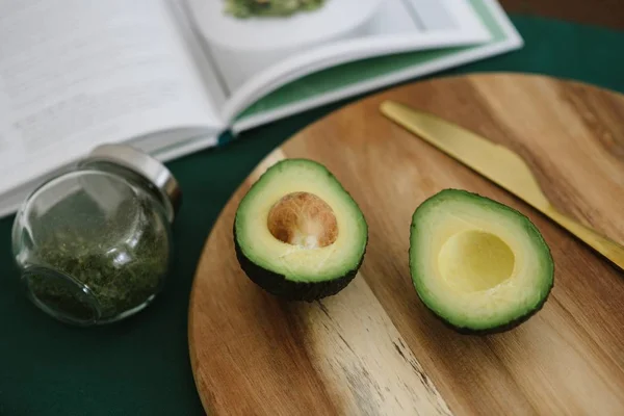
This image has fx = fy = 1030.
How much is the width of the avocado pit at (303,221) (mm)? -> Around 31mm, I'd say.
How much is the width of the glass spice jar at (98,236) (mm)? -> Around 73mm, I'd say.
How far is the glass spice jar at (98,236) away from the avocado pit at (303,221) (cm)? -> Straight line: 9.9cm.
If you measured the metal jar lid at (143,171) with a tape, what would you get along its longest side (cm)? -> 4.8cm or so.
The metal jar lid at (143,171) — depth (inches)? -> Looks like 19.8in.
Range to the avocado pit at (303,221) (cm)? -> Estimated at 44.8cm.
